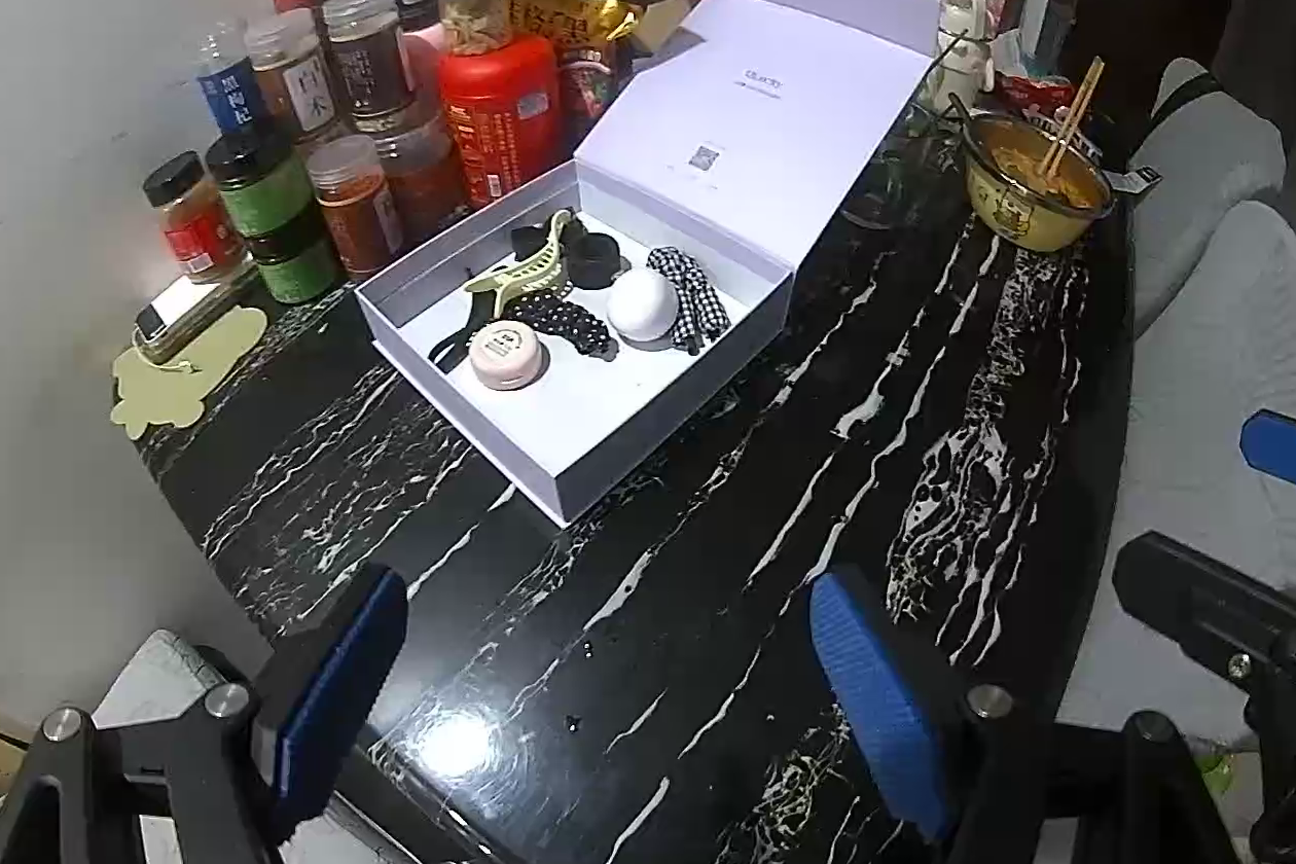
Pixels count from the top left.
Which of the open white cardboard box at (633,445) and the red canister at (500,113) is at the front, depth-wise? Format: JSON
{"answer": "open white cardboard box"}
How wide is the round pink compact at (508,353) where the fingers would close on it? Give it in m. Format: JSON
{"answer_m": 0.052}
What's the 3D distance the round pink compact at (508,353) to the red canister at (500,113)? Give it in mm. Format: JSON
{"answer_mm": 195}
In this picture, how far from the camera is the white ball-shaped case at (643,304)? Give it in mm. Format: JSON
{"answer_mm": 431}
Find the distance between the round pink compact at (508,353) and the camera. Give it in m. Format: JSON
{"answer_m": 0.426}
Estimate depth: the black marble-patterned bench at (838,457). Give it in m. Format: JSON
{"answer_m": 0.407}
